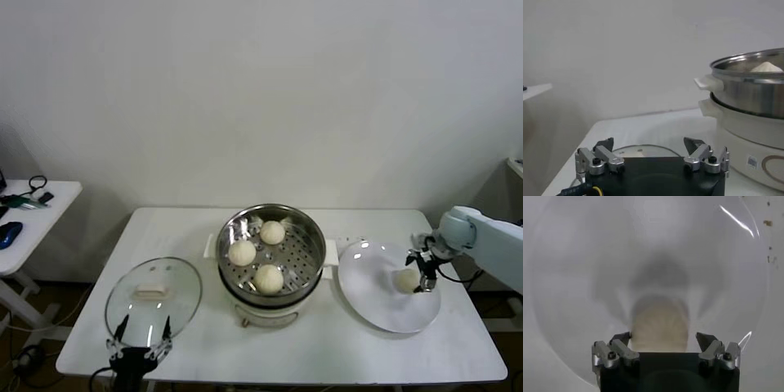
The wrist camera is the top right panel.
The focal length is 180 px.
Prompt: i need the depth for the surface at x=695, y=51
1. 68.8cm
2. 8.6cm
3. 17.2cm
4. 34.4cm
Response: 1

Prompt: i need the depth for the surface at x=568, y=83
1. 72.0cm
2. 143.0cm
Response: 1

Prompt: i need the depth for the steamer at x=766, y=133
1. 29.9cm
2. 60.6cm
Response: 1

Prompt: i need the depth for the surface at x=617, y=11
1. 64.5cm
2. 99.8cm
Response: 1

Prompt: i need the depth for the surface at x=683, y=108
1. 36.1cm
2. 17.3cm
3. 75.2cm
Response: 3

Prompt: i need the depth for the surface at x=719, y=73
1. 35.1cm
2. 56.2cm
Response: 1

